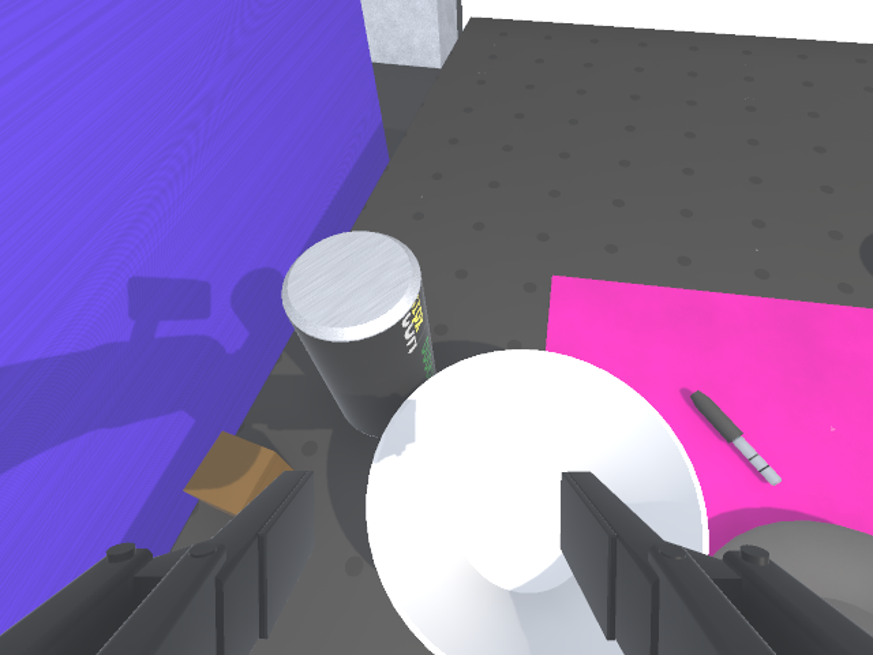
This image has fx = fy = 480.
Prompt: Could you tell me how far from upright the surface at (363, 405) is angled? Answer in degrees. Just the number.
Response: 0

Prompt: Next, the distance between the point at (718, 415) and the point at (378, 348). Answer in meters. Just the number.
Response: 0.212

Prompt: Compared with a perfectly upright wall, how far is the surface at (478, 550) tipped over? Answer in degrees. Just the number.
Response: 90

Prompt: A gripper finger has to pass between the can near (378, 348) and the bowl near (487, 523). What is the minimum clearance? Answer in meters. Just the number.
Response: 0.003

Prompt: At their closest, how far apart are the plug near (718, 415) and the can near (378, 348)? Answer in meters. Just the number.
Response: 0.159

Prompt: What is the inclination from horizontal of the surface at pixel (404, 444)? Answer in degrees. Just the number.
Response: 55

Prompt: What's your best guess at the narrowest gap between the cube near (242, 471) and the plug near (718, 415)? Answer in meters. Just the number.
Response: 0.251

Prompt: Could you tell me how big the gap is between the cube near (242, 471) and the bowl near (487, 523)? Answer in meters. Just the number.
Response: 0.065

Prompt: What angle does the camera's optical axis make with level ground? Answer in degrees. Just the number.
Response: 56

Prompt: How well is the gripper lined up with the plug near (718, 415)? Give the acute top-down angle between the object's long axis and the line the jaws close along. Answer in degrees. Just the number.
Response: 63

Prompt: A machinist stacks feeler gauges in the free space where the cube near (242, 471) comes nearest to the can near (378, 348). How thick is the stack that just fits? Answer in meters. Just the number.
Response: 0.043

